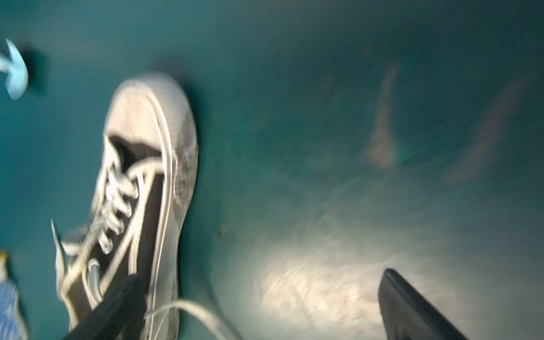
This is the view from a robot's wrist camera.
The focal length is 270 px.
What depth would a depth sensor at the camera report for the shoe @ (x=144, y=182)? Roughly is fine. 205 millimetres
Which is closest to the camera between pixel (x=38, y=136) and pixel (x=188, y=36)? pixel (x=188, y=36)
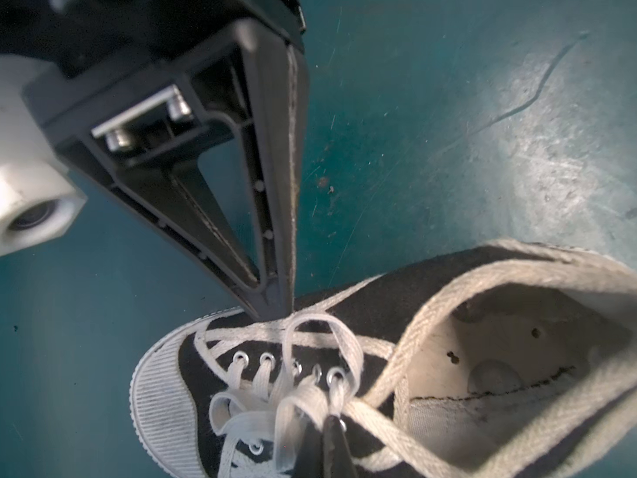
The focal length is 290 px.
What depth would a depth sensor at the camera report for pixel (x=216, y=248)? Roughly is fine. 90 millimetres
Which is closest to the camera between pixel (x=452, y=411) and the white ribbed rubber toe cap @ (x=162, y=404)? pixel (x=452, y=411)
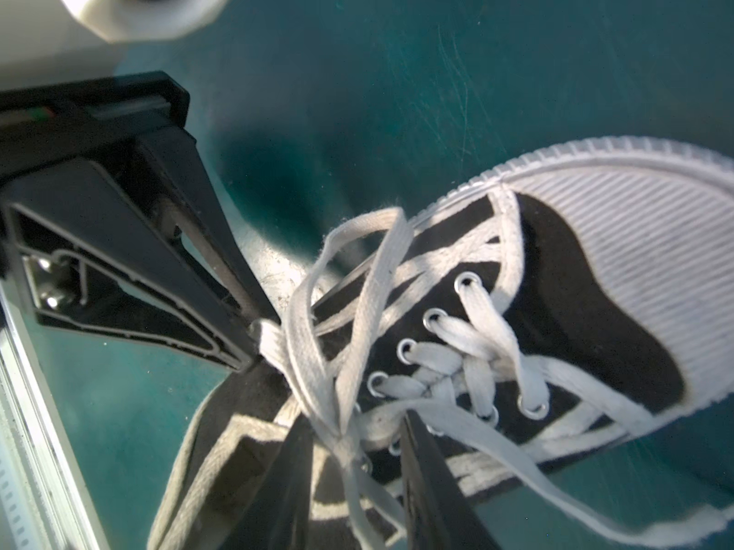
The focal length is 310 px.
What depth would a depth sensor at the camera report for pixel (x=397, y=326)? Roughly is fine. 109 millimetres
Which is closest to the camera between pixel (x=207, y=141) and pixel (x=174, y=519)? pixel (x=174, y=519)
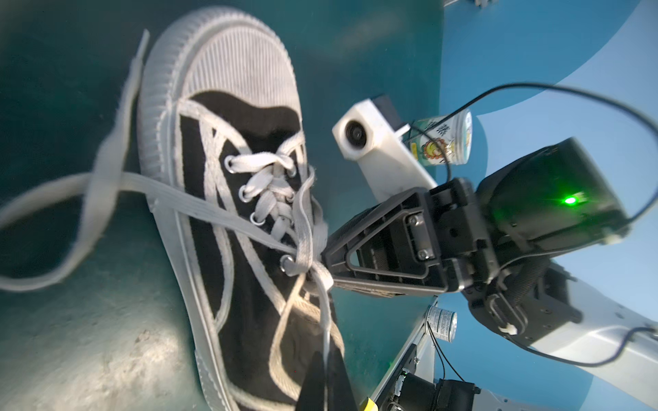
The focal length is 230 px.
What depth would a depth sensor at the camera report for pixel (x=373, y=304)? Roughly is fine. 352 millimetres
